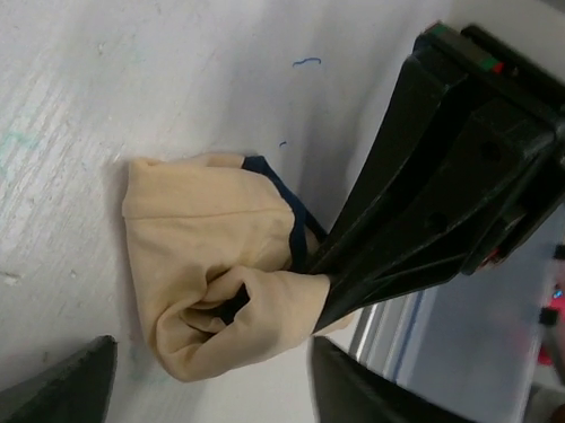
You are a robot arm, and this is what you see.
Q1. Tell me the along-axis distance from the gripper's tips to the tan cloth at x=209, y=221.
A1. 4.2 cm more.

